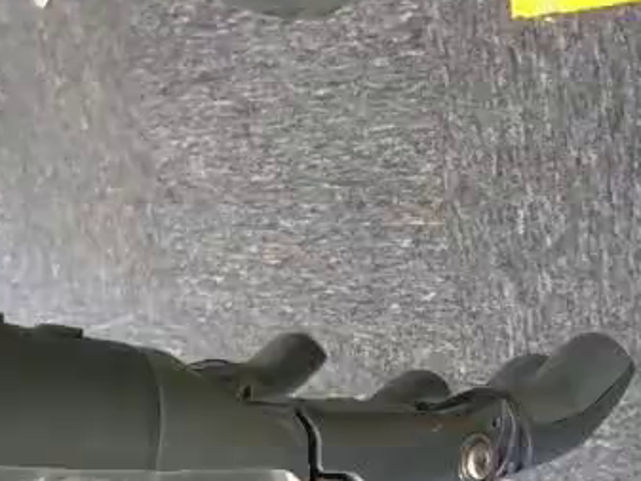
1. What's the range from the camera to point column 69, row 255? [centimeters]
~138.7 centimeters
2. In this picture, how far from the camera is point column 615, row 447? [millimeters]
~703 millimeters
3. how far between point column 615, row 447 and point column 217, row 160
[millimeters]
~581 millimeters
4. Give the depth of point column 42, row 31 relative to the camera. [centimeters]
~127.5 centimeters
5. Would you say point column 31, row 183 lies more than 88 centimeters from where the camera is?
Yes
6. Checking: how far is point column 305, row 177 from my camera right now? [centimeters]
~92.3 centimeters
